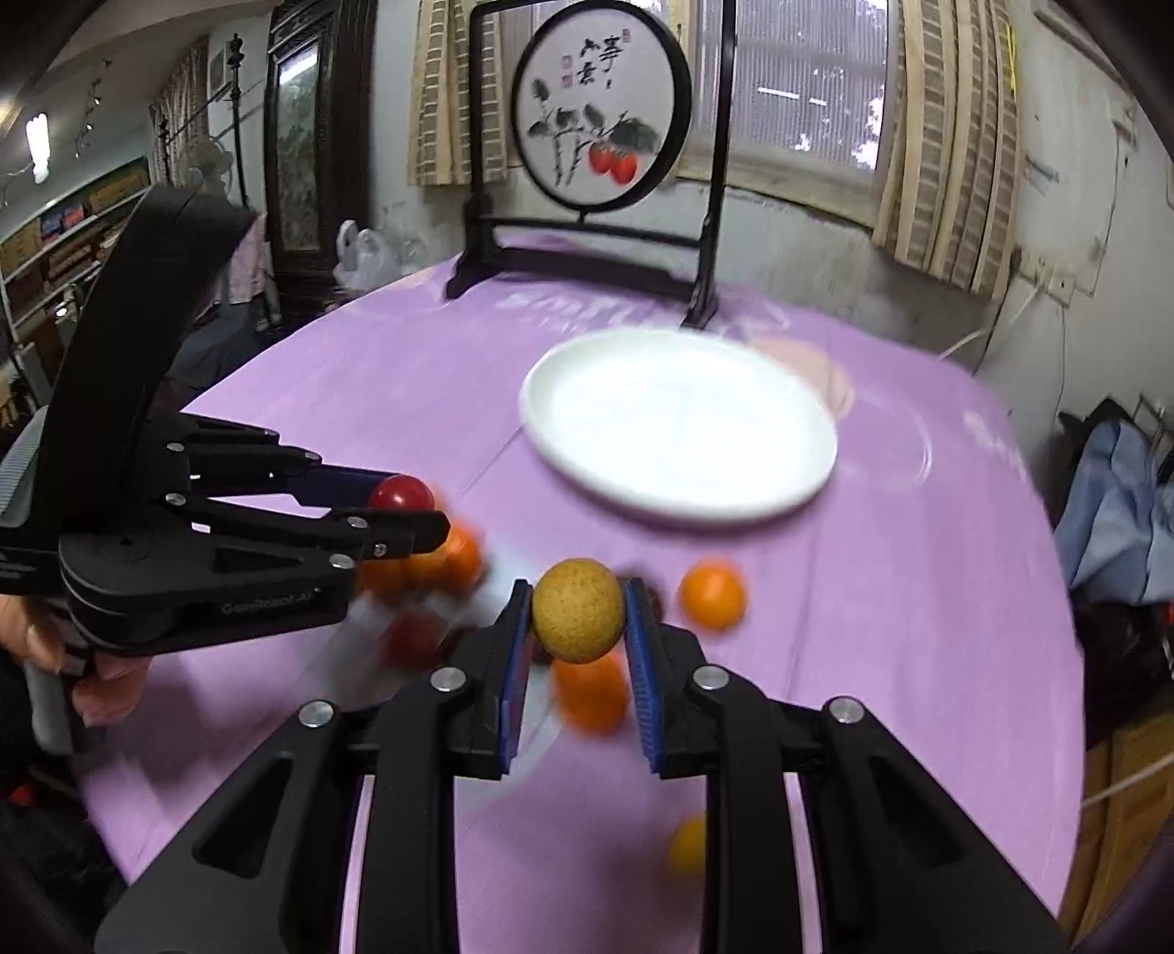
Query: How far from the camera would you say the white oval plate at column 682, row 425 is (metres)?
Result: approx. 0.37 m
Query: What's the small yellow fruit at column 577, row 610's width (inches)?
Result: approx. 1 in
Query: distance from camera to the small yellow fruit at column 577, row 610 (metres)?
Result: approx. 0.11 m
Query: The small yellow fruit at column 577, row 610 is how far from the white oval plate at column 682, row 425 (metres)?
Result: approx. 0.29 m
